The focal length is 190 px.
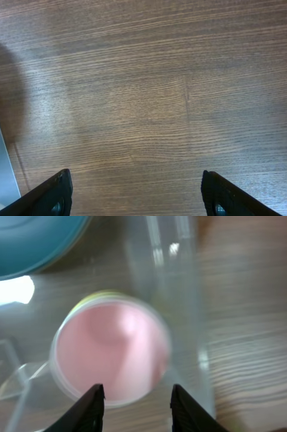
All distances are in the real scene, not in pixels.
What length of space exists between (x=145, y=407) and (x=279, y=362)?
0.756ft

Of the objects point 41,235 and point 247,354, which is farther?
point 247,354

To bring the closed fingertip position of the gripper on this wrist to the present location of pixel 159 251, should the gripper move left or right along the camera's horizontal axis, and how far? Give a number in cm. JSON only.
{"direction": "right", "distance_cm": 2.3}

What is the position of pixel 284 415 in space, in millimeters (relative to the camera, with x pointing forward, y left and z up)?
(356, -258, -167)

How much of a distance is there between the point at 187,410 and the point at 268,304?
28.3 centimetres

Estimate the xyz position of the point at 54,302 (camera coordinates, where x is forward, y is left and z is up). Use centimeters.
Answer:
(23.1, 10.8, 2.6)

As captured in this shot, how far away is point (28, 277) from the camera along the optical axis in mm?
218

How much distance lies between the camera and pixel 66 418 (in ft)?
0.200

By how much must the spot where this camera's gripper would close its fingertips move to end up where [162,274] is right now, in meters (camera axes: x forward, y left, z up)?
(0.152, -0.027, 0.096)

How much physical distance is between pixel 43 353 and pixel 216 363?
247 mm

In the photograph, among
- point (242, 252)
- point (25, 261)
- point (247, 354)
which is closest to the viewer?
point (25, 261)

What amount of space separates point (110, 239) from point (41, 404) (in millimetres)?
236

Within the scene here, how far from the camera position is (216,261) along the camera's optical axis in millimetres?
255

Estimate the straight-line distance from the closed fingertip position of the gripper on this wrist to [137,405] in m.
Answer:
0.216

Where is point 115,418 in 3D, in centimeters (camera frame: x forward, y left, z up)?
(29.2, 4.2, -14.4)

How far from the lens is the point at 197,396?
0.308 metres

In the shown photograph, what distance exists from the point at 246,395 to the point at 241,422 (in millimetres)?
55

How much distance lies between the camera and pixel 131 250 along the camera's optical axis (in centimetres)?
23.2

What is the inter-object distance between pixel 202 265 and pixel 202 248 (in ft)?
0.070

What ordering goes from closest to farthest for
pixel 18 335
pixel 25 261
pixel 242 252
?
pixel 25 261 → pixel 18 335 → pixel 242 252

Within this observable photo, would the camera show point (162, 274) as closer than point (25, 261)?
No

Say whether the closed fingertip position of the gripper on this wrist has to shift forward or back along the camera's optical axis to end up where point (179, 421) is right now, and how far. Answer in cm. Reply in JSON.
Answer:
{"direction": "back", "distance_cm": 1.7}

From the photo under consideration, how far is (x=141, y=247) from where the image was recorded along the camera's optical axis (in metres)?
0.233

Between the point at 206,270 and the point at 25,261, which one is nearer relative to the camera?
the point at 25,261

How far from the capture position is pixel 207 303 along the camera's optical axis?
0.880 feet

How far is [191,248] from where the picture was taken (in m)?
0.244

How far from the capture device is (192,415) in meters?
0.064
